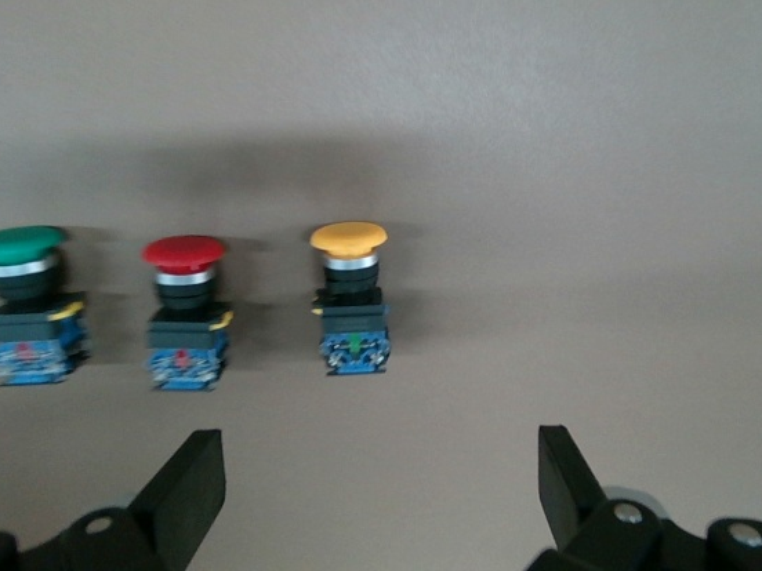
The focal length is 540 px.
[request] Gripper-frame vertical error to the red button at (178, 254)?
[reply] Up 4.1 cm
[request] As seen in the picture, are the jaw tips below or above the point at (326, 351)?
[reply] Below
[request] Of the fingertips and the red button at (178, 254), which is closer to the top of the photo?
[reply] The red button at (178, 254)
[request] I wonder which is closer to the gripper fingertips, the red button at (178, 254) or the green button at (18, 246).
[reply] The red button
